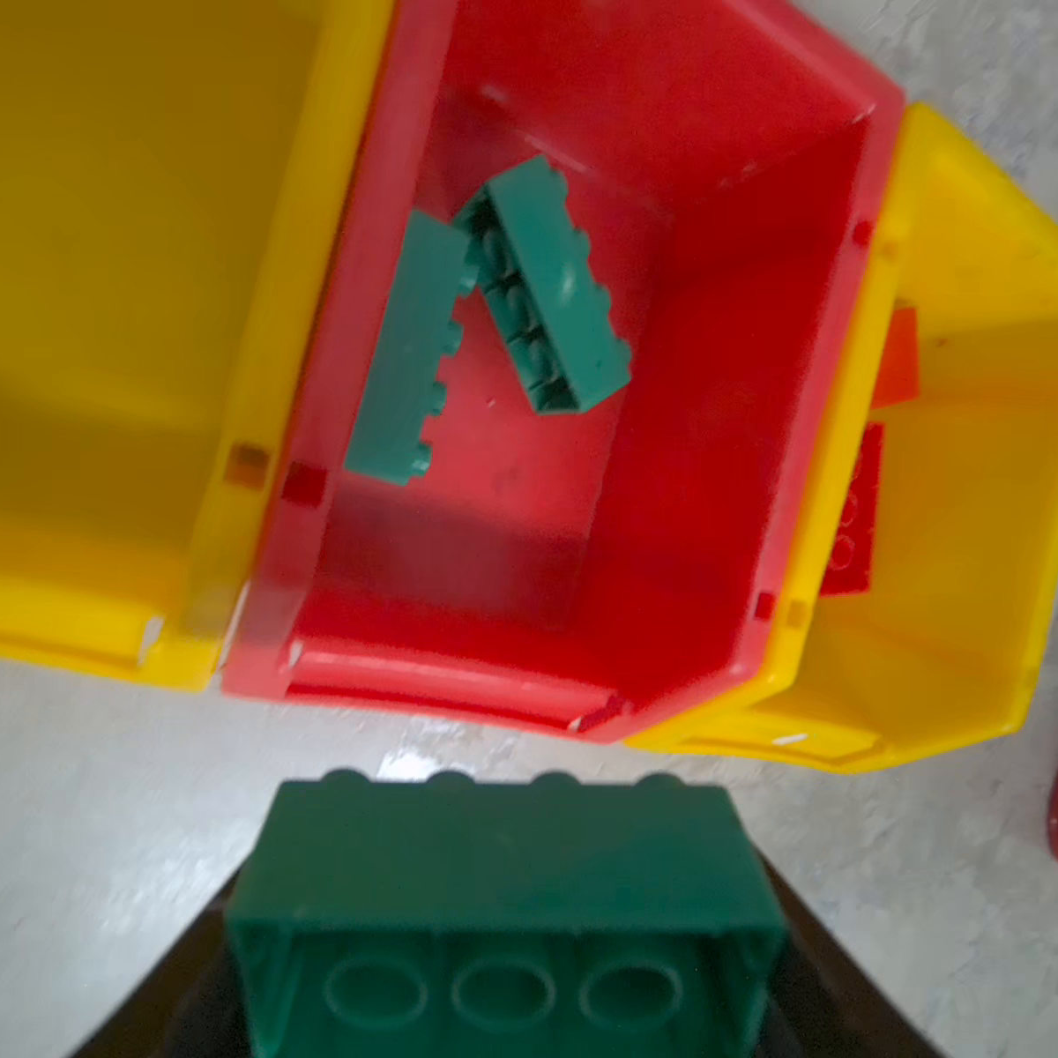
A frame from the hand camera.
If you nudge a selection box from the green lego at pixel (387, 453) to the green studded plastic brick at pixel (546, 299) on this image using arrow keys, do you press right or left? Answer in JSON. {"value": "right"}
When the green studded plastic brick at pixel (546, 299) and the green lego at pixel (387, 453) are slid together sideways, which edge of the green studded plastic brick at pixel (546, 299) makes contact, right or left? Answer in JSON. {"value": "left"}
